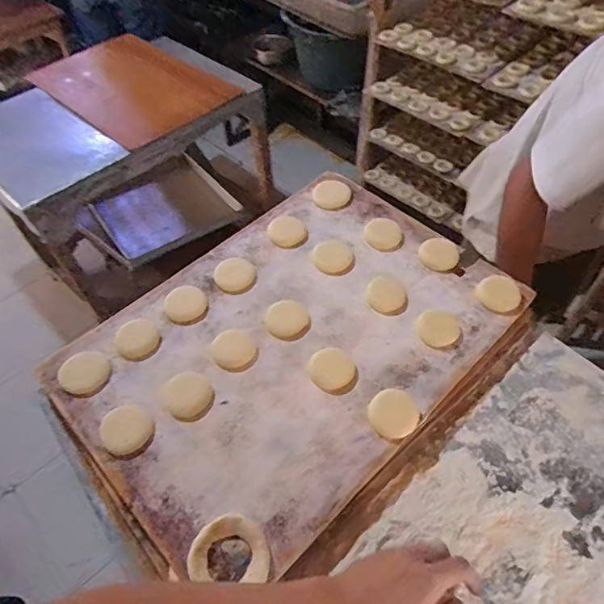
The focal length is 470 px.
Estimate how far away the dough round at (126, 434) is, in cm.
58.8
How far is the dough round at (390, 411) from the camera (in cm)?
59.1
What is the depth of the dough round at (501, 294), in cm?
69.1
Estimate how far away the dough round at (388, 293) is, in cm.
70.8
